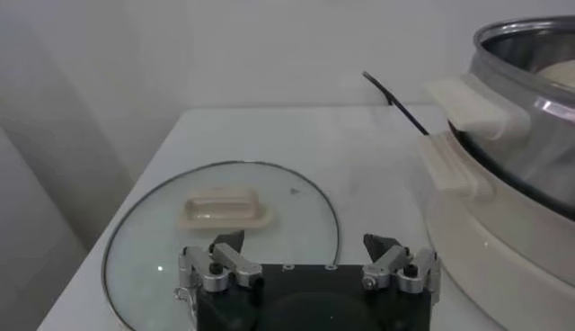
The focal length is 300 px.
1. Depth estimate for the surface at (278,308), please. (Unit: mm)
That's 130 mm.
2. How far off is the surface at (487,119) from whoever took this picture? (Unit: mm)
About 194 mm.
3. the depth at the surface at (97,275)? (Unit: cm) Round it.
The camera is 32 cm from the surface at (97,275).
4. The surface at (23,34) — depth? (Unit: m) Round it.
It's roughly 0.55 m from the lens.
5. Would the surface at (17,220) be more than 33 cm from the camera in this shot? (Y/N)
Y
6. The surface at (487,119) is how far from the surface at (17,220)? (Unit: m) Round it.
0.74 m or so.
